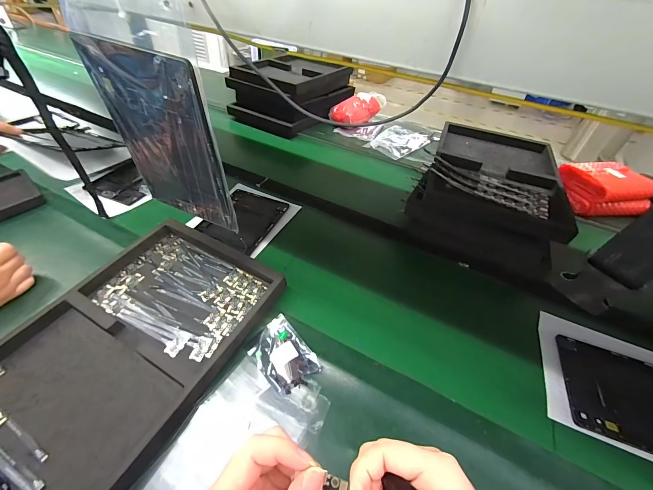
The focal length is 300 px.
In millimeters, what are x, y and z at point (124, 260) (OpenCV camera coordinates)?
(-386, 31, 566)

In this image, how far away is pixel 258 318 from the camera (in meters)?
0.50

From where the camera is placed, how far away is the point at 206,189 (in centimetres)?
41.1

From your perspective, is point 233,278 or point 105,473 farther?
point 233,278

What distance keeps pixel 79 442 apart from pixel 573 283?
1.882 feet

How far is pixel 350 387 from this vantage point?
1.455 ft

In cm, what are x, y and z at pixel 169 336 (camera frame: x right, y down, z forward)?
(-25.1, 14.7, 47.5)

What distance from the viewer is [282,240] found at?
70.3cm

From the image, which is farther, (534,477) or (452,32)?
(534,477)

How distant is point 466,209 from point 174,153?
558 millimetres

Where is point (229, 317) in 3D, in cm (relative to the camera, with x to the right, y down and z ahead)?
(-16.3, 12.3, 50.0)

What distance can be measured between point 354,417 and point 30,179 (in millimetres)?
905

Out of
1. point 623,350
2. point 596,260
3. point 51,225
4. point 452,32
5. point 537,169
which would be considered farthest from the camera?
point 537,169

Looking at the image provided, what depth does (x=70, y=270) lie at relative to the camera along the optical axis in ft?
1.84

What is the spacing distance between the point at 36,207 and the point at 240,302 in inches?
22.62

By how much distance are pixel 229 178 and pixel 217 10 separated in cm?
58.2

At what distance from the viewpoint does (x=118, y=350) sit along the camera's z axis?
0.46 meters

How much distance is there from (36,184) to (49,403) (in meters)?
0.57

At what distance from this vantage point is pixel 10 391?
16.25 inches

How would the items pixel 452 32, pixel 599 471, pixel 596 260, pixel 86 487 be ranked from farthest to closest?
pixel 599 471 > pixel 86 487 > pixel 596 260 > pixel 452 32

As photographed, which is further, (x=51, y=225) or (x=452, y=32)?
(x=51, y=225)

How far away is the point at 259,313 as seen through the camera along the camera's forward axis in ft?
1.64

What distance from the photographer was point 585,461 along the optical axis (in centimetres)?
38.4
